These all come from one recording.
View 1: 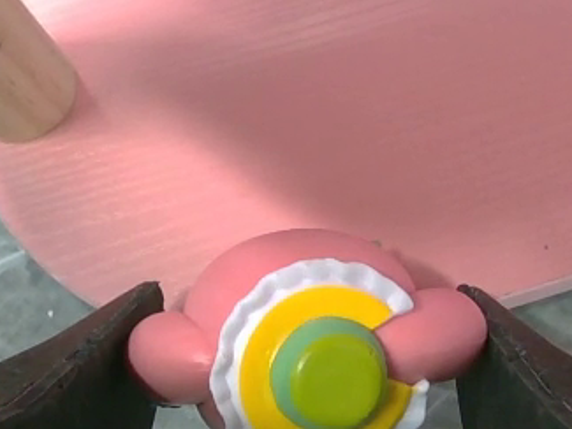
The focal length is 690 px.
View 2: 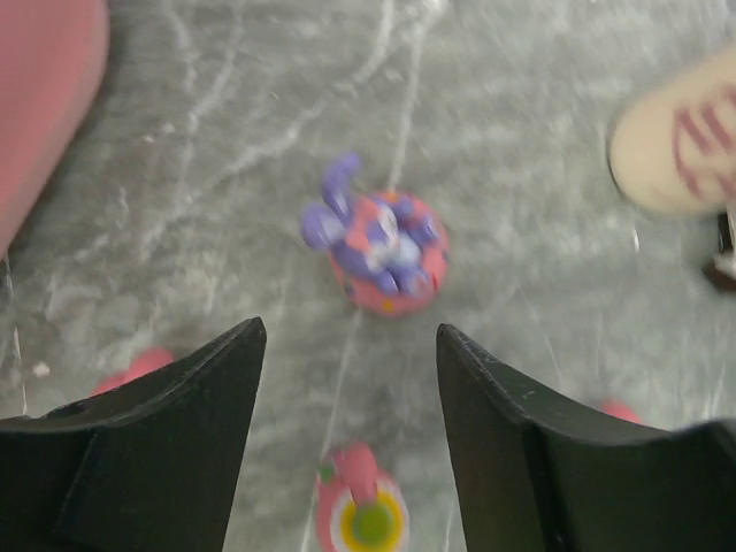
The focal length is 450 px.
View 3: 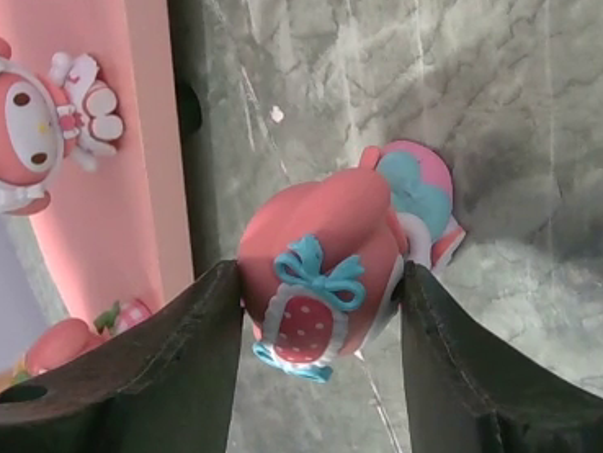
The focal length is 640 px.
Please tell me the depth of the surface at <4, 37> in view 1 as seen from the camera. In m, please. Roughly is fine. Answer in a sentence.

The surface at <4, 37> in view 1 has a depth from the camera of 0.15 m.

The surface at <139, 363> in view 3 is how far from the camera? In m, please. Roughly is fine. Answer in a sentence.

The photo places the surface at <139, 363> in view 3 at a depth of 0.09 m.

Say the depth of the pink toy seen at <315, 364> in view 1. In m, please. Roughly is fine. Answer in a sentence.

The pink toy seen at <315, 364> in view 1 lies at roughly 0.10 m from the camera.

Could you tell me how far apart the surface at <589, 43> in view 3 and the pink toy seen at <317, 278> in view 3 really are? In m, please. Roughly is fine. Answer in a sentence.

The straight-line distance between the surface at <589, 43> in view 3 and the pink toy seen at <317, 278> in view 3 is 0.07 m.

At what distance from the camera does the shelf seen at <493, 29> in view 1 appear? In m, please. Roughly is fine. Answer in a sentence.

The shelf seen at <493, 29> in view 1 is at a depth of 0.18 m.

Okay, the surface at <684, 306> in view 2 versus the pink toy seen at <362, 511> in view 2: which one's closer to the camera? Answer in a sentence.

In the comparison between the surface at <684, 306> in view 2 and the pink toy seen at <362, 511> in view 2, the closer to the camera is the pink toy seen at <362, 511> in view 2.

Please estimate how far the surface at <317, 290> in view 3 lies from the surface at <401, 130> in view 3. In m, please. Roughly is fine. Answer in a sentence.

Going straight from the surface at <317, 290> in view 3 to the surface at <401, 130> in view 3 covers 0.06 m.

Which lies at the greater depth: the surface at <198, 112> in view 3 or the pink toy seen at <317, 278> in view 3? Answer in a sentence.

Ranking the surface at <198, 112> in view 3 and the pink toy seen at <317, 278> in view 3 by depth, the farther comes out as the surface at <198, 112> in view 3.

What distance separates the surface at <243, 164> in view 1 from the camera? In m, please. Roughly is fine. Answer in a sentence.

The z-distance from the camera to the surface at <243, 164> in view 1 is 0.17 m.

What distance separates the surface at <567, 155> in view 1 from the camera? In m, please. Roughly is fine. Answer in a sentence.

Seen from the camera, the surface at <567, 155> in view 1 lies at a depth of 0.16 m.

